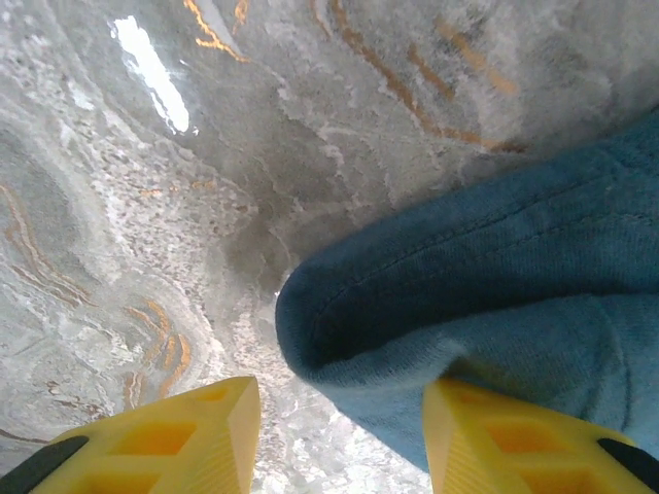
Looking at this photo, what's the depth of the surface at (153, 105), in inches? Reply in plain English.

The camera is separated from the surface at (153, 105) by 2.9 inches.

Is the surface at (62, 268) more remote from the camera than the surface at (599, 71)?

Yes.

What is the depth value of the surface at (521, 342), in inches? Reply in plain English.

The z-distance from the camera to the surface at (521, 342) is 2.9 inches.

